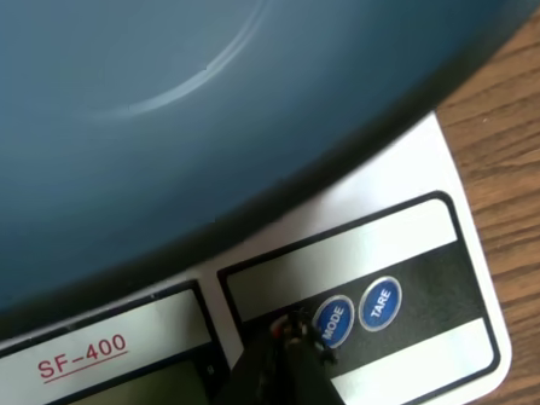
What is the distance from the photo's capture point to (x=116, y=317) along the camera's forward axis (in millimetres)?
104

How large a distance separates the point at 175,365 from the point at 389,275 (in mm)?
63

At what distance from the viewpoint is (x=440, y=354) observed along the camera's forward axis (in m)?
0.109

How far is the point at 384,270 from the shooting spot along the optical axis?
108 millimetres

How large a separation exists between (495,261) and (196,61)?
117 millimetres

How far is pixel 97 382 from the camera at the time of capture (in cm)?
10.3

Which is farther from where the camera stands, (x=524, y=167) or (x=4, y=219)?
(x=524, y=167)

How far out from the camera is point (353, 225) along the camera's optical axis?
0.354 feet

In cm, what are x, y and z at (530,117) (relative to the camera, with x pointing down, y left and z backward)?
(-3.0, -9.2, -13.5)

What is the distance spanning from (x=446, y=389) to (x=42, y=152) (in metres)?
0.132

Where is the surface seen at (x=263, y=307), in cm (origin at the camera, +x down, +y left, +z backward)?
(2.8, 0.2, -10.6)

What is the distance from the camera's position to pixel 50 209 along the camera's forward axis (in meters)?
0.104

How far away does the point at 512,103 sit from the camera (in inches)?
5.34

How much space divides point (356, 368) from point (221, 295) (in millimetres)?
43

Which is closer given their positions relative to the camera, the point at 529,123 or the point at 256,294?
the point at 256,294

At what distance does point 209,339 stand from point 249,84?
0.072 metres

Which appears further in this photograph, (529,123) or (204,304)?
(529,123)

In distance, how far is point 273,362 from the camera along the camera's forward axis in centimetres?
8.2

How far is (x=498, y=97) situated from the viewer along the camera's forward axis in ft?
0.445

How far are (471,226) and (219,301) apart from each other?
0.243ft

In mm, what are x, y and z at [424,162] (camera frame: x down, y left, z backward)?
(-11, -44, -110)
